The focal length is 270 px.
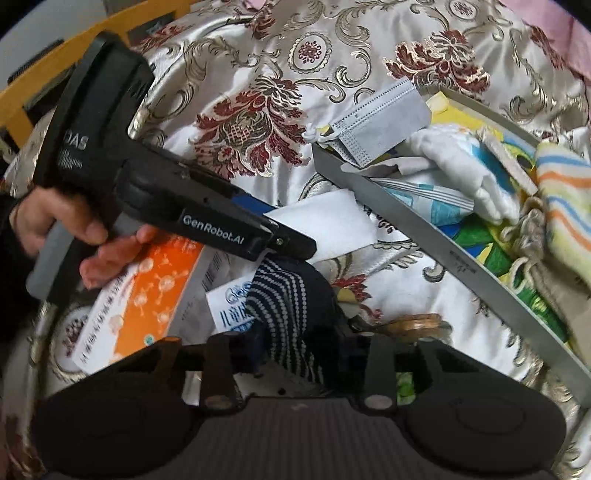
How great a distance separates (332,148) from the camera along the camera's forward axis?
0.222 m

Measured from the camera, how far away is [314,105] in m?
0.310

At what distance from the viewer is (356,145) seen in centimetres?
20.2

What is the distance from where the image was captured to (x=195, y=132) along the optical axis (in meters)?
0.298

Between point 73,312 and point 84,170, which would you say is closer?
point 84,170

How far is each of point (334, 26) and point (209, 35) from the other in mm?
194

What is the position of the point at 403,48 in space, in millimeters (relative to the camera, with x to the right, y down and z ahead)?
(162, -323, 309)

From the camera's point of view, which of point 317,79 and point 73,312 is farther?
point 317,79

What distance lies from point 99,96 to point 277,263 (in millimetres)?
136

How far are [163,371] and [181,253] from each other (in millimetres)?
122

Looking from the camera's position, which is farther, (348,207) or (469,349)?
(348,207)

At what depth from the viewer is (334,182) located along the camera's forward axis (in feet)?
0.829

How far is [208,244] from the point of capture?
12.8 cm

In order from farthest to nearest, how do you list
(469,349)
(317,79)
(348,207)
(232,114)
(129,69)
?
(317,79) > (232,114) > (348,207) > (469,349) > (129,69)

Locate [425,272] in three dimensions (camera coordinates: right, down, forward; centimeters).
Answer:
(9.7, 1.2, 19.6)

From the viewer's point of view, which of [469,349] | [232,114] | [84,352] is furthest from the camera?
[232,114]

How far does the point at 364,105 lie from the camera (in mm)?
192

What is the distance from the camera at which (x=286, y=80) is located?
32.8 cm

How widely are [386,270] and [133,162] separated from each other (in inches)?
7.10

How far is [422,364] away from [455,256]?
0.404ft

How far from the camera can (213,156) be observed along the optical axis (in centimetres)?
26.9

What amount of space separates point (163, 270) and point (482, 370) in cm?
18.1

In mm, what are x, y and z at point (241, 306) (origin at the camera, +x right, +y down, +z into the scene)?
(-38, 33, 179)
